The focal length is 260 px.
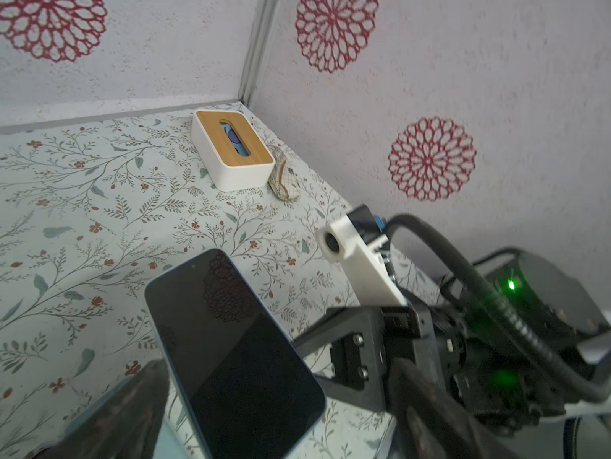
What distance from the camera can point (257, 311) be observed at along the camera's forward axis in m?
0.190

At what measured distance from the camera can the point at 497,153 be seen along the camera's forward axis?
53.1 cm

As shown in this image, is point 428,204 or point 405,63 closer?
point 405,63

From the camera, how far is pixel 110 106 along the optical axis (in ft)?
1.693

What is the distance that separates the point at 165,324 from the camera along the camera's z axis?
178 mm

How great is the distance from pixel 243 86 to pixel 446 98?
553mm

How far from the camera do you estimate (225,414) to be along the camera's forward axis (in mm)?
150

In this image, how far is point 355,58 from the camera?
604 millimetres

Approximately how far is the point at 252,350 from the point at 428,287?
1.743ft

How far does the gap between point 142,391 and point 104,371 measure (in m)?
0.281

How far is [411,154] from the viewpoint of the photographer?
0.615 meters

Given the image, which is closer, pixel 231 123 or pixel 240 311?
pixel 240 311

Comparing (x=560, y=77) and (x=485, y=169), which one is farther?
(x=485, y=169)

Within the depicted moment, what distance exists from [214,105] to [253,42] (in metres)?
0.195

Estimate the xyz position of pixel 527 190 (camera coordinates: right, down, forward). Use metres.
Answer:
(0.412, -0.069, 0.528)

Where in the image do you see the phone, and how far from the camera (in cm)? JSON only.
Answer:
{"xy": [227, 349], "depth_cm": 17.2}

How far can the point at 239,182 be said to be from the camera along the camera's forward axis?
0.506 meters

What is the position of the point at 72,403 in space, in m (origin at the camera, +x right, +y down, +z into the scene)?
(-0.238, 0.167, 0.240)
